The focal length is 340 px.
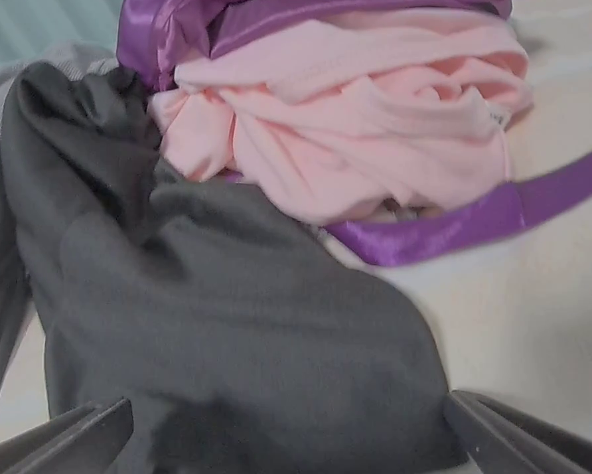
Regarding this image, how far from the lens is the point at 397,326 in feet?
0.327

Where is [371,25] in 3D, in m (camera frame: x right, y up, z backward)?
(0.034, 0.092, -0.134)

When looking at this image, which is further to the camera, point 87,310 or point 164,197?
point 164,197

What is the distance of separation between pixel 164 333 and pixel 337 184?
84mm

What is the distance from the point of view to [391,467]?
8.2 cm

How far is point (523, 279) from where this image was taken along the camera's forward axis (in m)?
0.104

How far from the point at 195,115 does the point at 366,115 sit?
101 mm

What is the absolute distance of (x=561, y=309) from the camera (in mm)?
93

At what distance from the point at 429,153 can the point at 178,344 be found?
0.362ft

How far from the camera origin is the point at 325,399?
0.093 meters

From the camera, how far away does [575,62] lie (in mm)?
157

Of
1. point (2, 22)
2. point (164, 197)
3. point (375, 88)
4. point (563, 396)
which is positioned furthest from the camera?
point (2, 22)

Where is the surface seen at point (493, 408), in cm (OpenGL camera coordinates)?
(5.1, -4.4, -7.6)

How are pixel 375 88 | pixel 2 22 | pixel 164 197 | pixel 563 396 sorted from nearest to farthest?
pixel 563 396, pixel 375 88, pixel 164 197, pixel 2 22

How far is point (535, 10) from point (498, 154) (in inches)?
8.14

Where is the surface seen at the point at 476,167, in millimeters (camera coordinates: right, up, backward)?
(67, 25, -117)

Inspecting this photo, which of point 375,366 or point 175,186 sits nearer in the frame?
point 375,366

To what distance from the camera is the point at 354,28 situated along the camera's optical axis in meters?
0.134

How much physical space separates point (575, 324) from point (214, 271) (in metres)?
0.123

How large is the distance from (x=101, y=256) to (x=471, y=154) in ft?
0.484

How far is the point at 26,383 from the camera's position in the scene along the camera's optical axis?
0.471ft

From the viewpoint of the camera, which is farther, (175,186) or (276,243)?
(175,186)

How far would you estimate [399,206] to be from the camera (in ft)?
0.421
